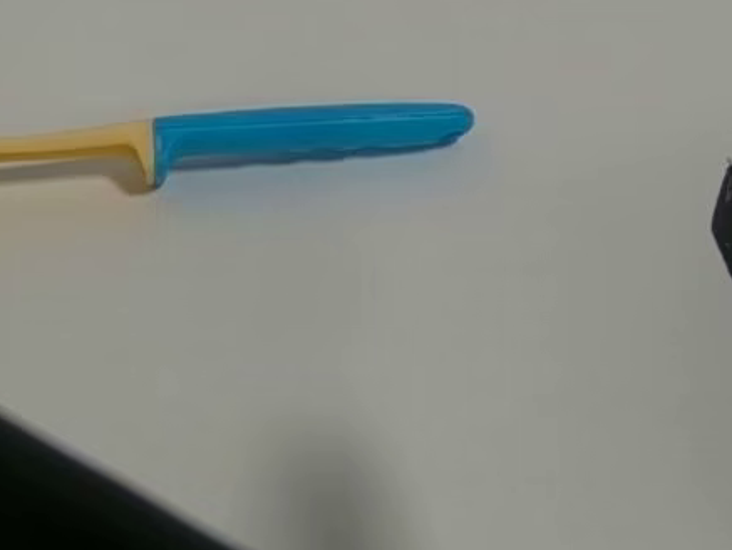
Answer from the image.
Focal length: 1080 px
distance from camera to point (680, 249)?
246 millimeters
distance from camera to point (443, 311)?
230 millimeters
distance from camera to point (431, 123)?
256 millimeters
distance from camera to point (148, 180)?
246 millimeters
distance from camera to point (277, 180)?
253 millimeters
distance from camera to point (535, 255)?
242 millimeters
